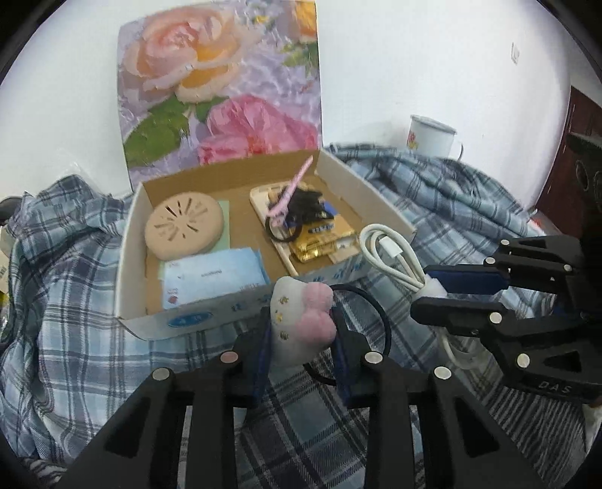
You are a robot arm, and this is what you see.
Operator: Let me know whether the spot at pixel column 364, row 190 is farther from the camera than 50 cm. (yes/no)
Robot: No
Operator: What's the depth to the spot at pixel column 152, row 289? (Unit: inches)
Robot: Around 6.5 in
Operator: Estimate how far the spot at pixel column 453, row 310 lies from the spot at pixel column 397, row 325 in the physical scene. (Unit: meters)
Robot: Around 0.067 m
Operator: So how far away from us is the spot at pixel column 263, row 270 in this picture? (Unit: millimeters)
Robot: Around 164 mm
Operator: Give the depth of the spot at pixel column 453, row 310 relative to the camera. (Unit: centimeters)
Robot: Around 10.1 cm
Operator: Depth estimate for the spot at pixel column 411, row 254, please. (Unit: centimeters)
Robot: Around 13.1 cm
